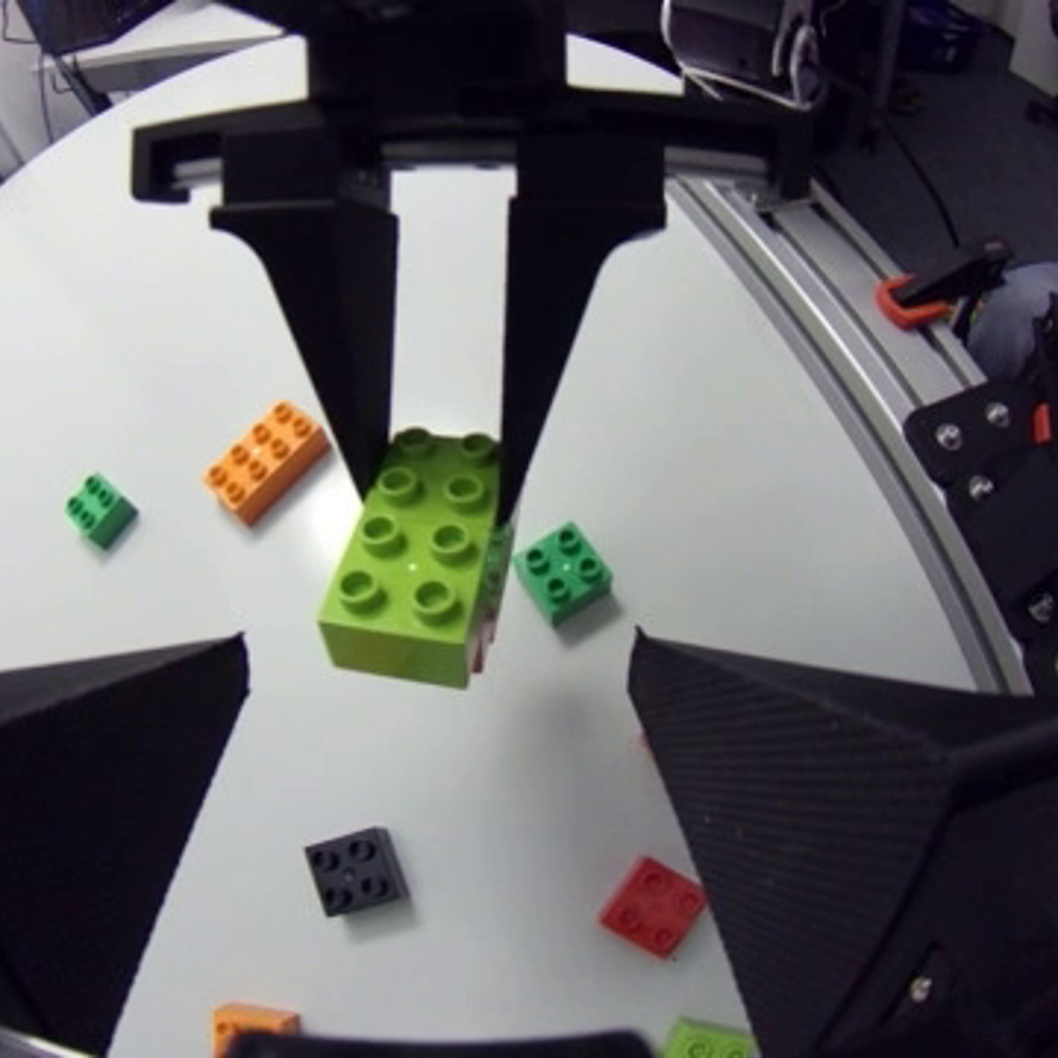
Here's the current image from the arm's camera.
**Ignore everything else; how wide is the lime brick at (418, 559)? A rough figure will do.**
~3cm.

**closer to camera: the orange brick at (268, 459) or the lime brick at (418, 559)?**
The lime brick.

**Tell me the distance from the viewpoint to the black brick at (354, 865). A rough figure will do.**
~23cm.

